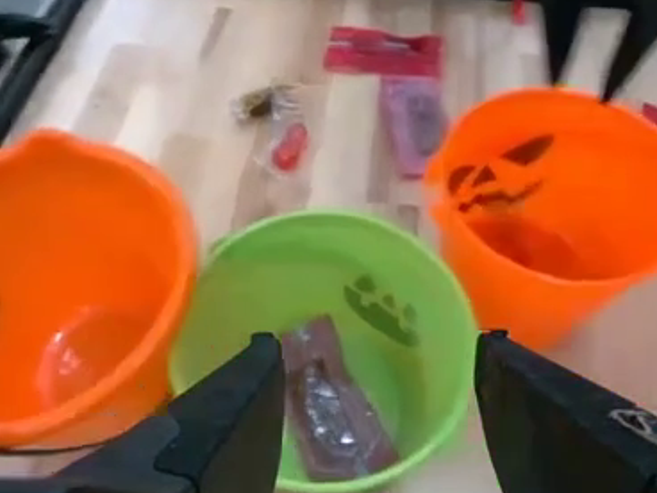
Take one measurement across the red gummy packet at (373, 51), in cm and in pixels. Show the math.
Real size: about 11.0 cm
Edges: (328, 49), (442, 54)
Size in the image = sqrt((442 - 328)^2 + (54 - 49)^2) = 114 px
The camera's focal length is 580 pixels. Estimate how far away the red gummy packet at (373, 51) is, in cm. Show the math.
Depth = focal length * real size / size in the image = 580 * 11.0 / 114 = 56.0 cm
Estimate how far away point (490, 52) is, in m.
0.556
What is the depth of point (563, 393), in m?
0.079
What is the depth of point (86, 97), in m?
0.527
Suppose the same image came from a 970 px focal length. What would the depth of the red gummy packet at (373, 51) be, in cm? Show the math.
Depth = focal length * real size / size in the image = 970 * 11.0 / 114 = 93.6 cm
